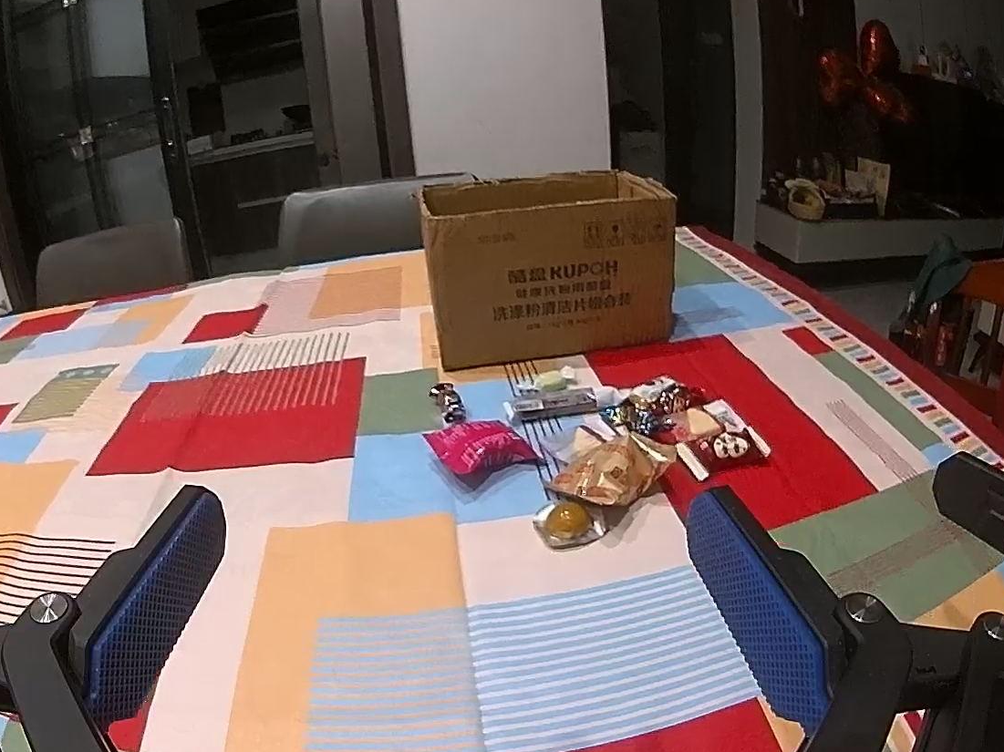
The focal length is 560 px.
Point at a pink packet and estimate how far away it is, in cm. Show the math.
Location: (478, 448)
Opposite edges: (439, 464), (519, 435)
Span in pixels = sqrt((519 - 439)**2 + (464 - 435)**2) = 85 px
Physical span ~ 5.9 cm
Distance from the camera = focal length * physical span / span in pixels = 560 * 5.9 / 85 = 38.9 cm
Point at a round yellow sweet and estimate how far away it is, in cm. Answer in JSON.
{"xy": [567, 520], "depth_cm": 32.5}
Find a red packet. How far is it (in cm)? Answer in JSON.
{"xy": [722, 446], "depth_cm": 35.6}
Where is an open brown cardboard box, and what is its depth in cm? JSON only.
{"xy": [549, 268], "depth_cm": 49.1}
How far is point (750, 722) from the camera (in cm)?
18.9
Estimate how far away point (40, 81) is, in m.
1.401
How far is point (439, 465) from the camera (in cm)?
40.4
